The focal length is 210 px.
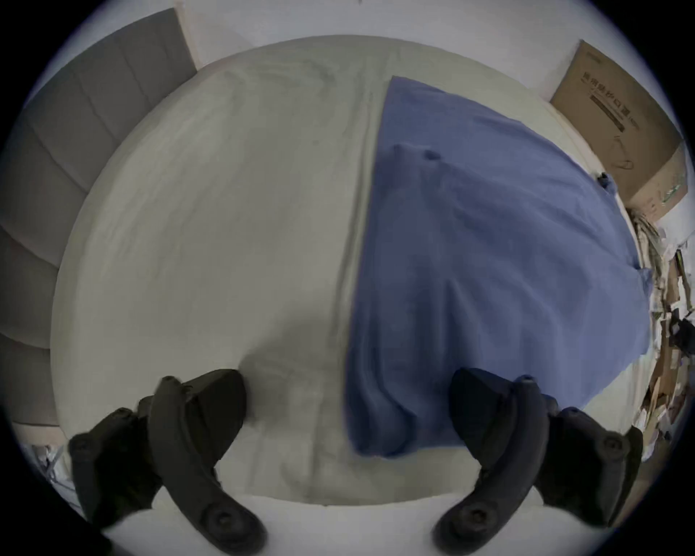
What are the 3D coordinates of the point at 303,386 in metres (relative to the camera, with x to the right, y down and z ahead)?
(-0.019, 0.046, 0.079)

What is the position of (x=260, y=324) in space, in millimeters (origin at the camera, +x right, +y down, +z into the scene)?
(-40, 21, 87)

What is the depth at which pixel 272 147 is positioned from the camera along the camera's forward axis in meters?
0.12

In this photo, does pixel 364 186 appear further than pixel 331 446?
Yes

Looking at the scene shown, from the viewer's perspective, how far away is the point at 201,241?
10.0cm

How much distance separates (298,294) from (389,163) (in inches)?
3.81

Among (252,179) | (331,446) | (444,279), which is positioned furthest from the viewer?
(252,179)

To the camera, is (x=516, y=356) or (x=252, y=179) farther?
(x=252, y=179)

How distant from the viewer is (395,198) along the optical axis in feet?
0.35

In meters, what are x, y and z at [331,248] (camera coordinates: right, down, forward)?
(-0.008, -0.015, 0.098)

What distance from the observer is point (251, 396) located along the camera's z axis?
0.08 metres

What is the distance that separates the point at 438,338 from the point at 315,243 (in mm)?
73

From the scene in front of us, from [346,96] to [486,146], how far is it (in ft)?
0.45

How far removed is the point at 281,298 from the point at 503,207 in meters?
0.15

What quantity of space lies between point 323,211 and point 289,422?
0.10 metres

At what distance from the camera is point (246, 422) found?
73mm

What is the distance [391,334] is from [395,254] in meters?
0.04

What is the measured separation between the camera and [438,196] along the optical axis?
0.352 ft

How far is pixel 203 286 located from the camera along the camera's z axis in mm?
92

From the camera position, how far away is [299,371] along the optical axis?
8.1cm

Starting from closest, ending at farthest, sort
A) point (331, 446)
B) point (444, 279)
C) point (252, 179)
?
1. point (331, 446)
2. point (444, 279)
3. point (252, 179)

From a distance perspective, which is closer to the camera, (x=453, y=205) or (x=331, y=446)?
(x=331, y=446)

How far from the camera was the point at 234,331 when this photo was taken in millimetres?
86
